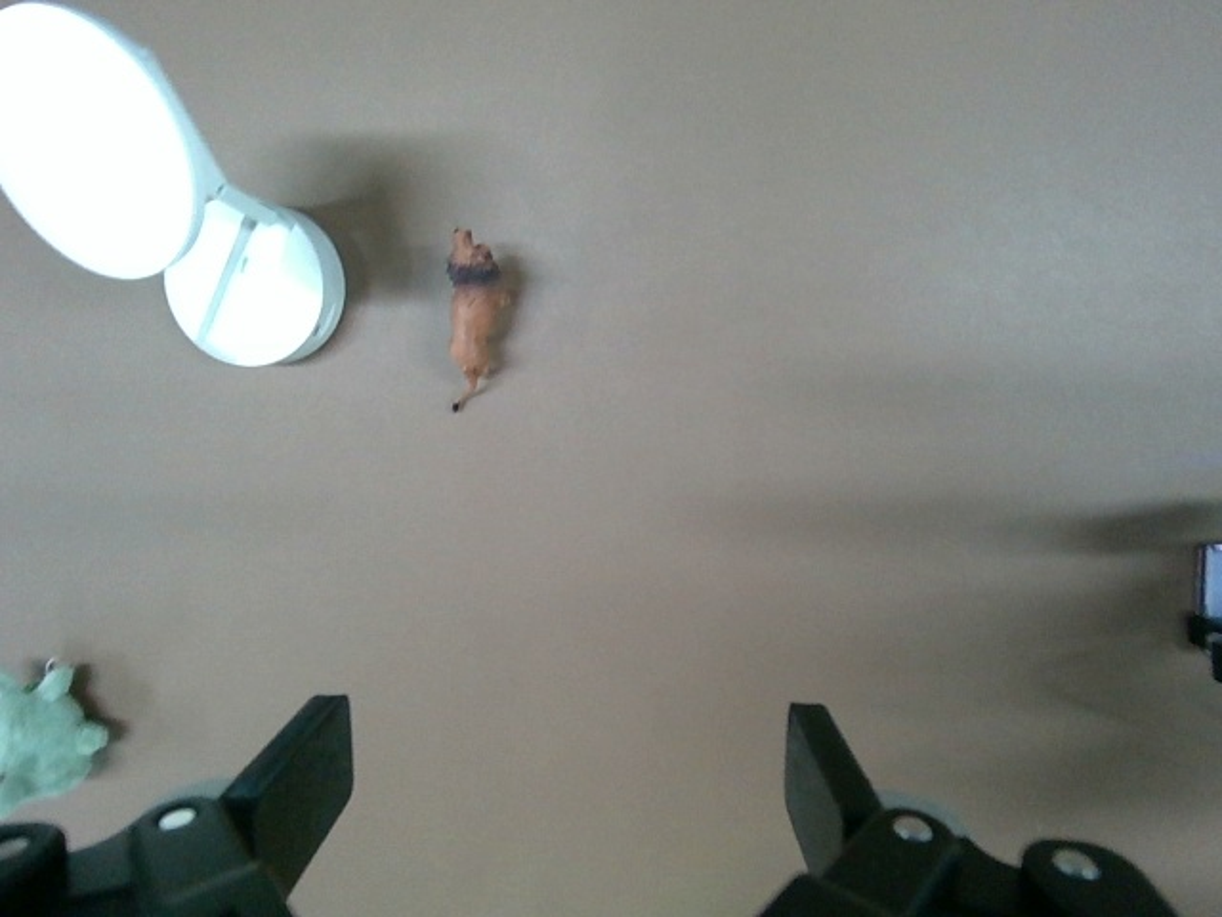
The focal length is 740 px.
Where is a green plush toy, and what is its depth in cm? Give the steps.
Location: (39, 738)
Endpoints: (55, 660), (55, 795)
Size in pixels = 795 - 660 = 135 px
Physical size ≈ 11.1 cm
Depth = focal length · physical size / size in pixels = 740 · 11.1 / 135 = 60.8 cm
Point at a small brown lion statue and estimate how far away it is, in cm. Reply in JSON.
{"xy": [474, 316], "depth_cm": 49.7}
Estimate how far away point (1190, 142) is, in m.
0.49
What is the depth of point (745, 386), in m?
0.54
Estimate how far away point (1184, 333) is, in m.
0.52
